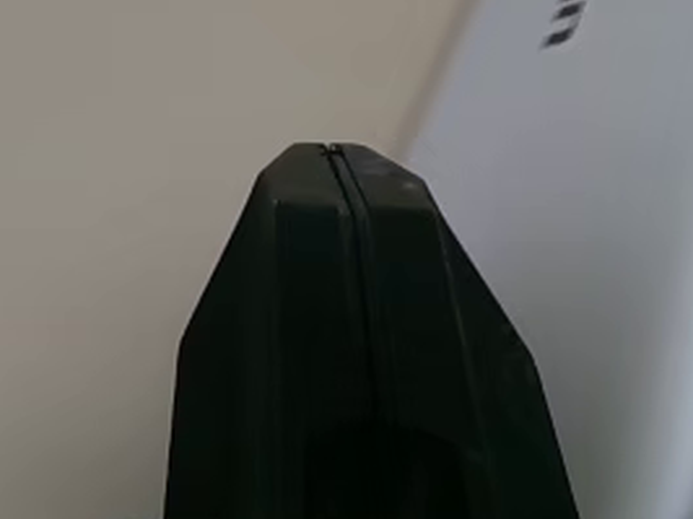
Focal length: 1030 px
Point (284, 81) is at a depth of 19.7 cm.
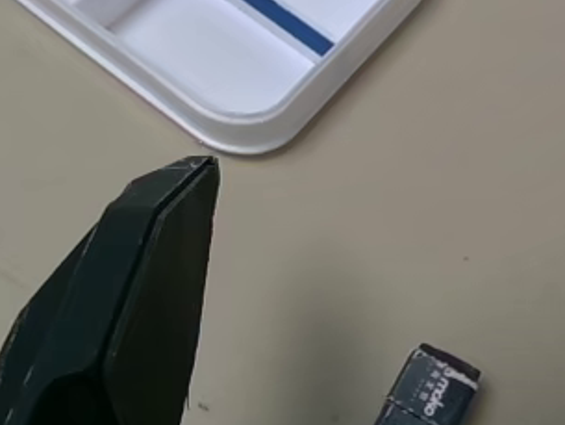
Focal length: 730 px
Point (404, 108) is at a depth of 17.8 cm.
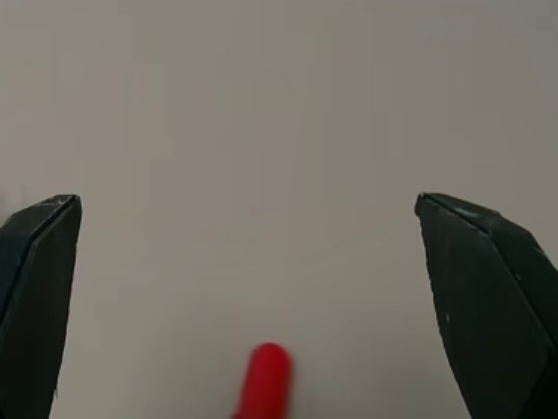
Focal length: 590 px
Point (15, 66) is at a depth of 27.7 cm.
